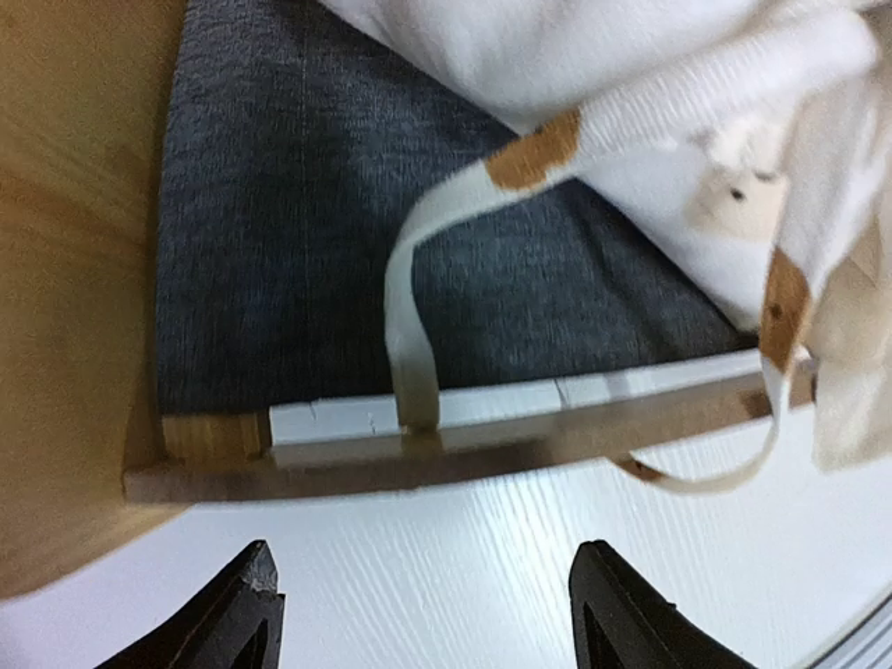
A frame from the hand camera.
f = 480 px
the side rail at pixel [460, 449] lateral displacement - right: 0.7 cm
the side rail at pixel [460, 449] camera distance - 11.6 cm
